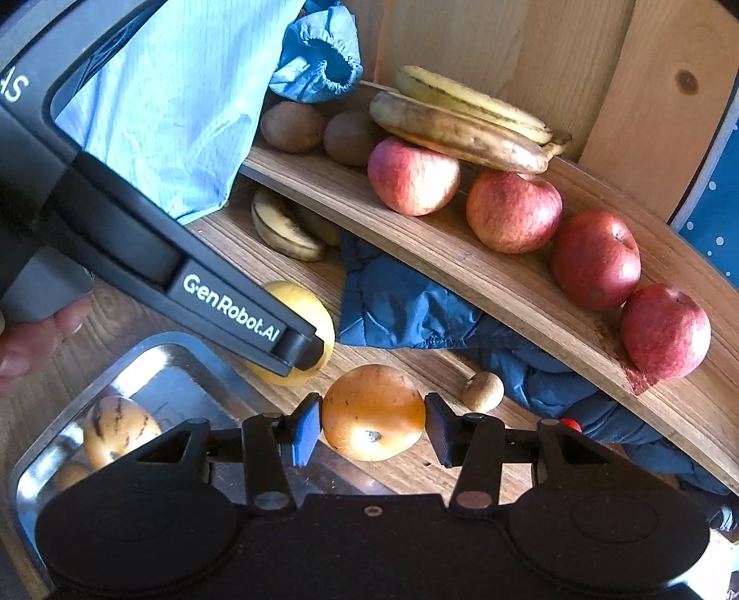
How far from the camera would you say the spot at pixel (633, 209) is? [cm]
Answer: About 19.8 cm from the camera.
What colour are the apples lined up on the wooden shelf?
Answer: The apples on the shelf are red.
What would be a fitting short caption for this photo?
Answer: Gripper holding a round fruit near a shelf
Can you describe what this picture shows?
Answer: A black gripper holds a round orange-yellow fruit above a wooden surface, with a metal tray to the left and a wooden shelf of fruit behind.
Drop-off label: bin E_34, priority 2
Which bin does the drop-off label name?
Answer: Bin E_34
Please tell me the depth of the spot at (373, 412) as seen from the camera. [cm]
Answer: About 13.0 cm from the camera.
